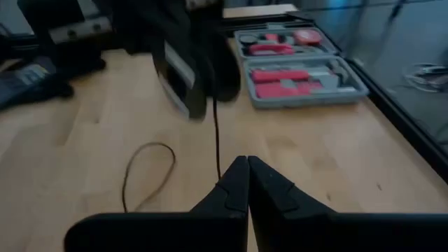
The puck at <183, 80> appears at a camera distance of 18.7 centimetres.
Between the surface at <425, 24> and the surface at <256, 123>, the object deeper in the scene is the surface at <425, 24>.
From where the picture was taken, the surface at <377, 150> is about 33.3 centimetres away.
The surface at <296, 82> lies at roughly 42.1 centimetres from the camera.
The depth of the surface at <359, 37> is 218.4 centimetres.
